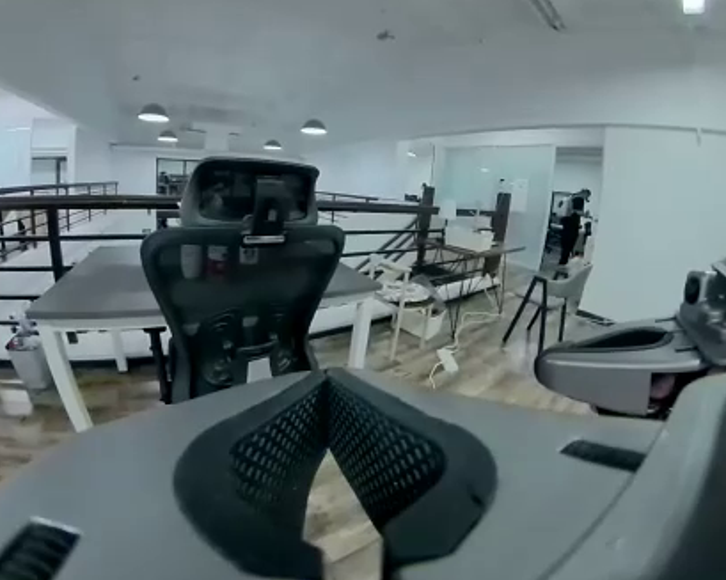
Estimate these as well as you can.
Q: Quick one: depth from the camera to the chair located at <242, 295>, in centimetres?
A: About 64.4 centimetres.
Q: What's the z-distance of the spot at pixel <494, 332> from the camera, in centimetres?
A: About 238.6 centimetres.
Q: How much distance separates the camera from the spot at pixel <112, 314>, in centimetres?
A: About 54.2 centimetres.
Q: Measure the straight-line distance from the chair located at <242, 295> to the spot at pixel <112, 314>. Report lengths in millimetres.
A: About 367 millimetres.
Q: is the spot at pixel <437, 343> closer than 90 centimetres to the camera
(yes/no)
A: No.
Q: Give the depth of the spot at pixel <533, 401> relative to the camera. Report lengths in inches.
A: About 61.6 inches.
